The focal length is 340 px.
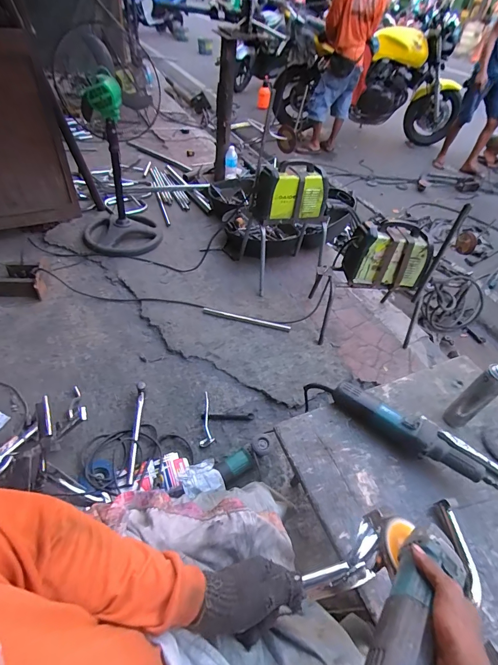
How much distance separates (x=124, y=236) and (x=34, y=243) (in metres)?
0.475

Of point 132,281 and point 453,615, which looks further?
point 132,281

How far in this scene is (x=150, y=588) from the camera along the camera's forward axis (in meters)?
0.419

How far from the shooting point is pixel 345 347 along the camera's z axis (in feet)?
4.914

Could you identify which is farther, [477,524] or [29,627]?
[477,524]

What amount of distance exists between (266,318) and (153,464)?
772 millimetres

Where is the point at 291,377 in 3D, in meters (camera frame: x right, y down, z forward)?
(0.167, 0.175, 1.351)

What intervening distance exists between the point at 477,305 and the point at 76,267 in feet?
7.166

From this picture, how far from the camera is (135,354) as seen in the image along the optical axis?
139.4 cm

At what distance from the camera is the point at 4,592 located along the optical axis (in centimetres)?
25.4

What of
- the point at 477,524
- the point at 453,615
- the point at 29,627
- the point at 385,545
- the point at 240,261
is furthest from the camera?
the point at 240,261

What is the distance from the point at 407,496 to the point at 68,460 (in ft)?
3.121

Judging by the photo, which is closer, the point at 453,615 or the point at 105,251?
the point at 453,615

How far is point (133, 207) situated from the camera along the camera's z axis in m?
2.126

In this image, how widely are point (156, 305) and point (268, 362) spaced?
1.957 feet

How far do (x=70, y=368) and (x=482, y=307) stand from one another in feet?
6.870

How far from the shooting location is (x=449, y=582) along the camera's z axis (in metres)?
0.389

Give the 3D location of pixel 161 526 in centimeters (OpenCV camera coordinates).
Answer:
(-13.1, 29.0, 52.5)

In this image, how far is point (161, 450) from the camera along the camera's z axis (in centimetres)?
113.1

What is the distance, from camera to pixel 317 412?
82.6 centimetres

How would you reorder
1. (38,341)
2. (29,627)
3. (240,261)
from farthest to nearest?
1. (240,261)
2. (38,341)
3. (29,627)

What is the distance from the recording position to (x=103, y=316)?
1.534 meters

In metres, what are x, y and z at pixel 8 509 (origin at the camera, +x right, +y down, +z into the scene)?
(-0.235, 0.172, 0.341)
